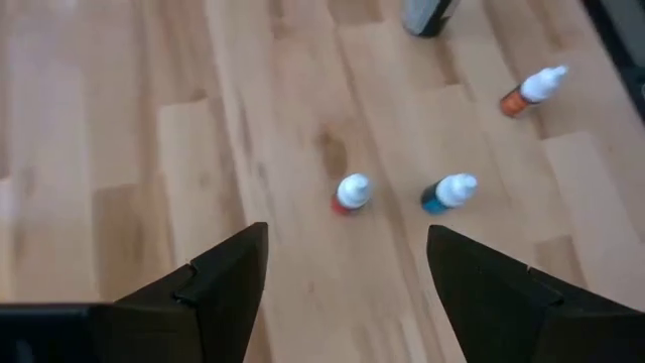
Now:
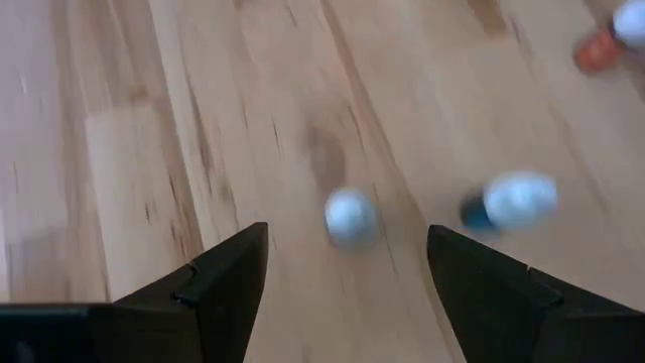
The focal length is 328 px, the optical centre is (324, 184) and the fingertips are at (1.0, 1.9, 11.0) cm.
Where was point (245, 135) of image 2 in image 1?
[277, 133]
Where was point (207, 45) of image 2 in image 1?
[251, 64]
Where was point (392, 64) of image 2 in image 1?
[383, 94]
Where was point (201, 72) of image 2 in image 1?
[246, 83]
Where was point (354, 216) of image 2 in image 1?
[350, 196]
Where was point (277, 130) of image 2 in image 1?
[300, 132]
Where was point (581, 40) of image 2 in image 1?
[504, 95]
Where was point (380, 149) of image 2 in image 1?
[371, 151]
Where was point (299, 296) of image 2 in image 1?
[310, 249]
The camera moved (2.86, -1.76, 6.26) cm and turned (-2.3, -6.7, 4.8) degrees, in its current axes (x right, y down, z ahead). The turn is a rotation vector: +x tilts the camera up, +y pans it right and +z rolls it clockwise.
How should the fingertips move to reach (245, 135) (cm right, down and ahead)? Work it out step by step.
Match in image 1: (277, 133)
Lens distortion: small
Without the rotation = (277, 133) rotated by (2.3, 6.7, -4.8) degrees = (311, 123)
Disparity in x = 311 - 245 = 66 px
Pixels from centre = 311 - 324 = -13 px
Depth = (focal length × move right - pixels from centre × move ahead) / disparity = (328 × 2.86 - (-13) × 6.26) / 66 = (938.08 - (-81.38)) / 66 = 1019.46 / 66 = 15.4 cm
Right of the camera = (x - centre x) × depth / focal length = (245 - 324) × 15.4 / 328 = -3.7 cm
Down from the camera = (y - centre y) × depth / focal length = (135 - 184) × 15.4 / 328 = -2.3 cm
From the fingertips = (right, down, depth) - fingertips = (-3.7, -2.3, 15.4) - (1.0, 1.9, 11.0) = (-4.7, -4.2, 4.4) cm
Between the fingers? no
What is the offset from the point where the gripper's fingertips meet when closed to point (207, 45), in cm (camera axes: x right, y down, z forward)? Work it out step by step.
Match in image 1: (251, 64)
Lens distortion: small
Without the rotation = (251, 64) rotated by (2.3, 6.7, -4.8) degrees = (279, 56)
Disparity in x = 279 - 207 = 72 px
Pixels from centre = 279 - 324 = -45 px
Depth = (focal length × move right - pixels from centre × move ahead) / disparity = (328 × 2.86 - (-45) × 6.26) / 72 = (938.08 - (-281.7)) / 72 = 1219.78 / 72 = 16.9 cm
Right of the camera = (x - centre x) × depth / focal length = (207 - 324) × 16.9 / 328 = -6.0 cm
Down from the camera = (y - centre y) × depth / focal length = (45 - 184) × 16.9 / 328 = -7.2 cm
From the fingertips = (right, down, depth) - fingertips = (-6.0, -7.2, 16.9) - (1.0, 1.9, 11.0) = (-7.0, -9.1, 5.9) cm
Between the fingers? no
